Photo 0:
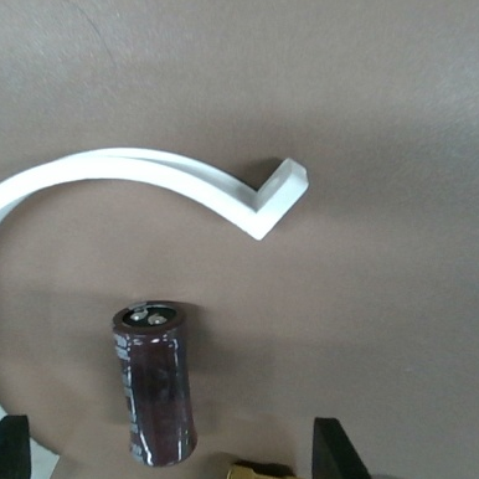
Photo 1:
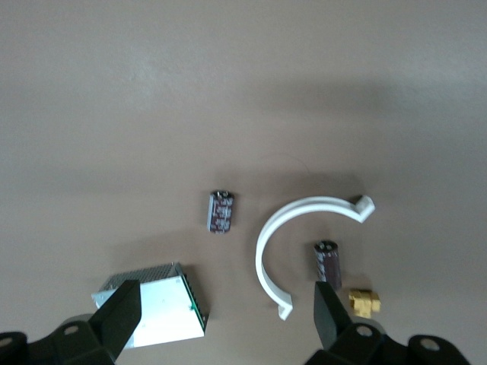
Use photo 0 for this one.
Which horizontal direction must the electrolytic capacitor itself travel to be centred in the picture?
right
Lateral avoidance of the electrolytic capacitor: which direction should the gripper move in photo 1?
left
